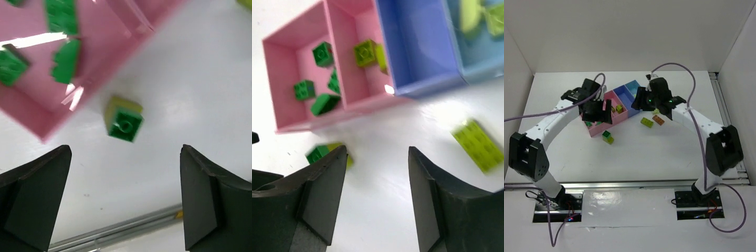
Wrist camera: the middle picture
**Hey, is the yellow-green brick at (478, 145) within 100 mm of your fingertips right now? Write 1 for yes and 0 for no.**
0

